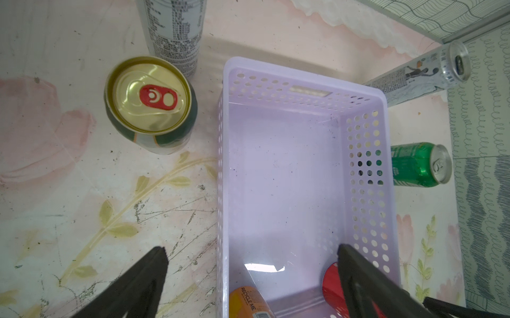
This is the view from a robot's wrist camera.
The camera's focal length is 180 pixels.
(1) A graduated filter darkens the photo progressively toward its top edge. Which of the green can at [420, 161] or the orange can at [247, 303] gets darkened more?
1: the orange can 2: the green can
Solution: 2: the green can
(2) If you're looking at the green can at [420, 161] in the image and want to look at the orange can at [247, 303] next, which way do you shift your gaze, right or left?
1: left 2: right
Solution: 1: left
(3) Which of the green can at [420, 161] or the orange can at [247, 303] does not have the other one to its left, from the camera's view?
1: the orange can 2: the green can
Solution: 1: the orange can
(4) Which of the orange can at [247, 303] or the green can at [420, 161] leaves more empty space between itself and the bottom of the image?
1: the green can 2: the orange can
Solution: 1: the green can
